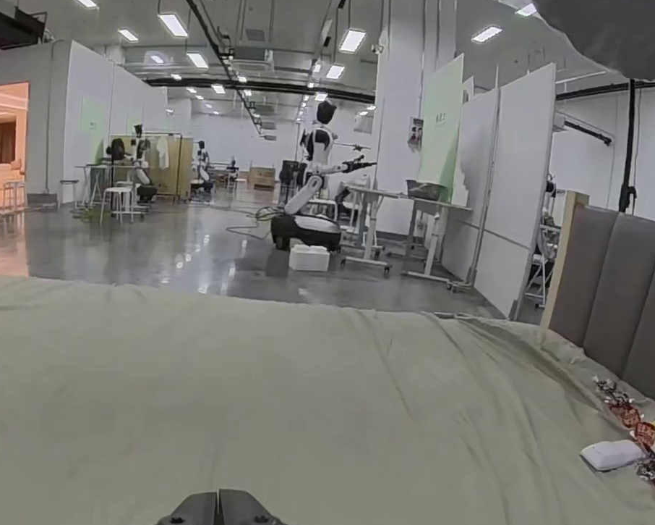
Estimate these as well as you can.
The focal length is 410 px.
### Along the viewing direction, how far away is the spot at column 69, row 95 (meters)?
Around 5.491m

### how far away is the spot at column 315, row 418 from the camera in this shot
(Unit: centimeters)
Around 50.7cm

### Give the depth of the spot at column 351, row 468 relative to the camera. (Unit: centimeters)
Around 41.9cm

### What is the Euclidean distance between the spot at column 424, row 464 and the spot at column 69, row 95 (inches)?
Around 284.8in

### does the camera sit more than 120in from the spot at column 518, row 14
Yep

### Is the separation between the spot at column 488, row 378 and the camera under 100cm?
Yep

